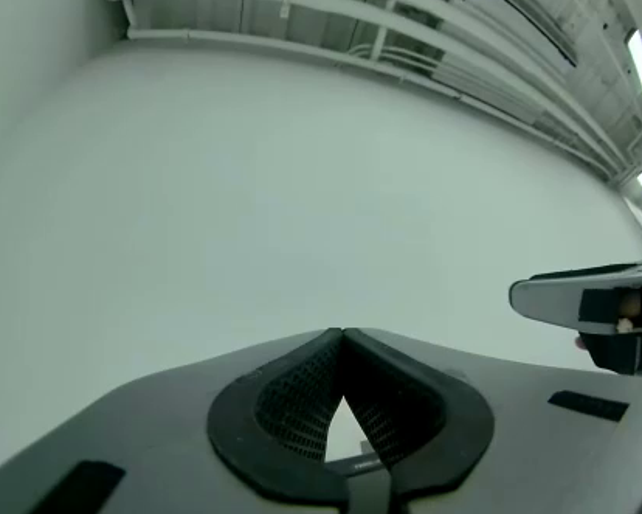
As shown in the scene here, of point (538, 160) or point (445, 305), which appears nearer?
point (445, 305)

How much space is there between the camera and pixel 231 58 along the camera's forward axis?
2.641ft

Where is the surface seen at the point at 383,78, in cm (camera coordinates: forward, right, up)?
(104.6, 35.1, 99.2)

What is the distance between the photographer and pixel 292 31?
3.254 ft

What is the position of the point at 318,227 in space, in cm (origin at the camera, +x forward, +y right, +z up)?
(49.0, -0.5, 6.2)

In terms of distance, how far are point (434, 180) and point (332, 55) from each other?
0.859 meters

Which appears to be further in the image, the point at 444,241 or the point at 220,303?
the point at 444,241

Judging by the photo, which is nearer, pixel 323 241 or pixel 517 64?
pixel 323 241

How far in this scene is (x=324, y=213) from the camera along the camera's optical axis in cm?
51.1

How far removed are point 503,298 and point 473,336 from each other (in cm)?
16.0

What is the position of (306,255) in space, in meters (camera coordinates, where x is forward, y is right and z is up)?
(0.455, -0.029, 0.003)

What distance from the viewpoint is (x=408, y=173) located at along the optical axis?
0.654 m

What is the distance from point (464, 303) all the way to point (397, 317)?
180 millimetres

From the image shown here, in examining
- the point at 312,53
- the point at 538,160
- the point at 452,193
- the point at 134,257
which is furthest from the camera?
the point at 538,160

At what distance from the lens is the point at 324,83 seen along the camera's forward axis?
843 mm

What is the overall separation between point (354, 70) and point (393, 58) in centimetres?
25.1

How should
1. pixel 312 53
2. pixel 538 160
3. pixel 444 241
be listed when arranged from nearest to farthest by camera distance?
pixel 444 241 < pixel 312 53 < pixel 538 160

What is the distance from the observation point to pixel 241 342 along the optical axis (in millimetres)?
358

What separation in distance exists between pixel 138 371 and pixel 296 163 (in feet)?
1.768

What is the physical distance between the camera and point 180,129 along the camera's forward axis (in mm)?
530

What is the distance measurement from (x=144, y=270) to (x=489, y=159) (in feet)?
4.177

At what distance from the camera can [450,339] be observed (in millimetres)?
434

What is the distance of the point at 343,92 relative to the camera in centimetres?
83.5
